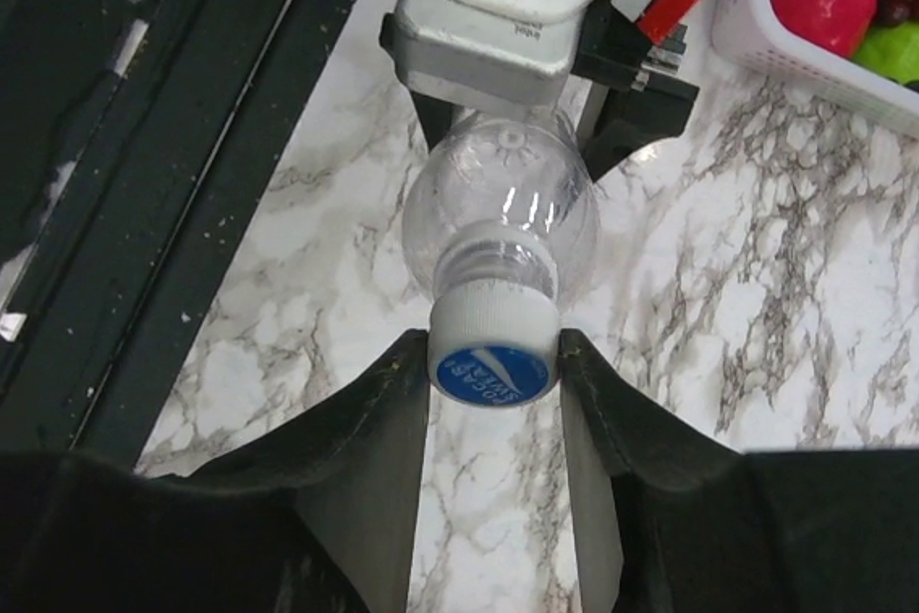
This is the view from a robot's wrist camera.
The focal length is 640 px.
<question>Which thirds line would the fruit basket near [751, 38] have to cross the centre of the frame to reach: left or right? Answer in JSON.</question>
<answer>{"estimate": "left"}</answer>
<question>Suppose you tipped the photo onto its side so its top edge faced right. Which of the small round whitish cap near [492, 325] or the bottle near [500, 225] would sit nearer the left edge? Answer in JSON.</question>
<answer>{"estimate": "the small round whitish cap"}</answer>
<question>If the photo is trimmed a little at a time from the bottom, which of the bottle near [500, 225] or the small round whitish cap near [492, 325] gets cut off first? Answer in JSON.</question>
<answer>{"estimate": "the small round whitish cap"}</answer>
